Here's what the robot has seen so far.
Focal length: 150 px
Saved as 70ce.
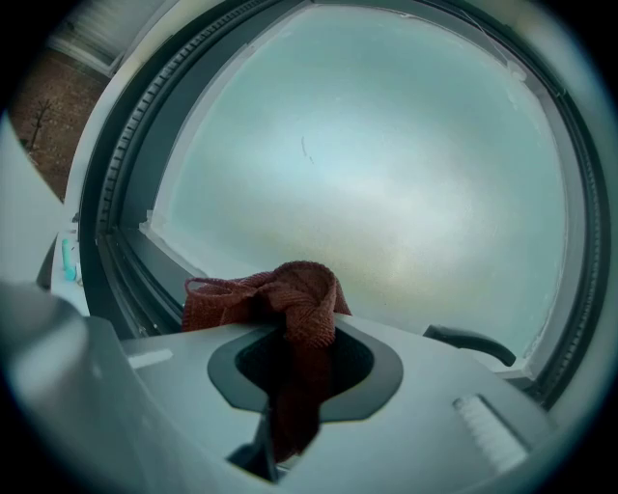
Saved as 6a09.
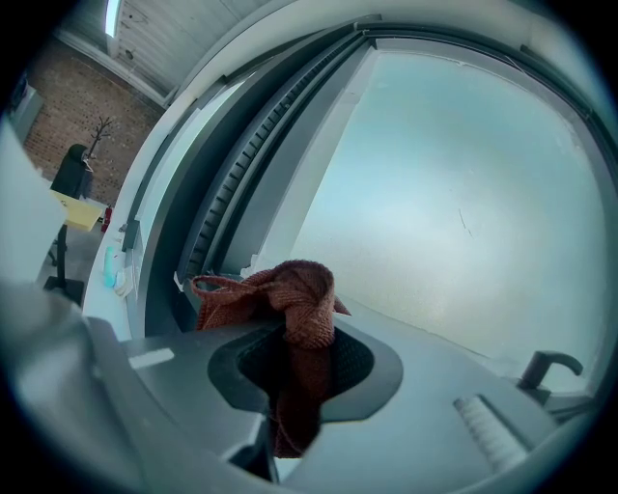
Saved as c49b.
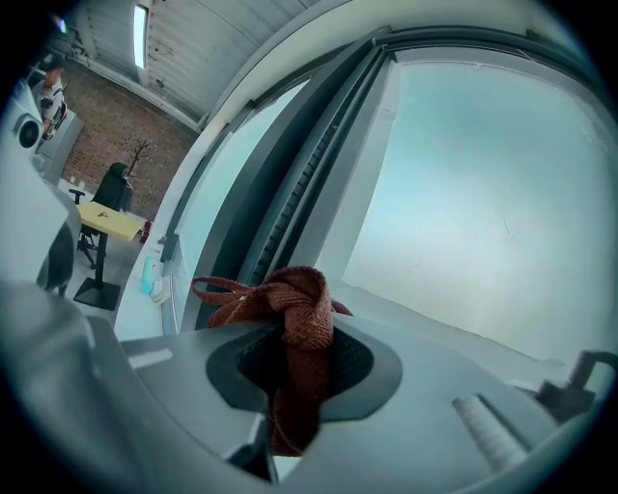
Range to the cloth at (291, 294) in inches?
Somewhere near 3.2 inches.
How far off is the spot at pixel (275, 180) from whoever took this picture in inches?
The camera is 7.1 inches from the spot at pixel (275, 180).
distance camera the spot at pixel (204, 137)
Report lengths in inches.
Maybe 68.8 inches.
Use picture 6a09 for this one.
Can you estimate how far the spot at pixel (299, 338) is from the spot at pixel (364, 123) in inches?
It comes to 11.1 inches.
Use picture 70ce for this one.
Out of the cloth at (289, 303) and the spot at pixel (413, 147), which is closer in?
The cloth at (289, 303) is nearer the lens.
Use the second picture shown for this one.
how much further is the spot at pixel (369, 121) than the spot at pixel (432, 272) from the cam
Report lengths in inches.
The gap is 2.6 inches.
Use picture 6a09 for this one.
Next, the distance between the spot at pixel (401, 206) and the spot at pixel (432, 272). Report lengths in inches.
approx 3.0 inches
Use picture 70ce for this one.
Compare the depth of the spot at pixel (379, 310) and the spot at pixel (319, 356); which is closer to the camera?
I'd say the spot at pixel (319, 356).
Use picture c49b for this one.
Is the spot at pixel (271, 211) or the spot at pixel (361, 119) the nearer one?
the spot at pixel (271, 211)
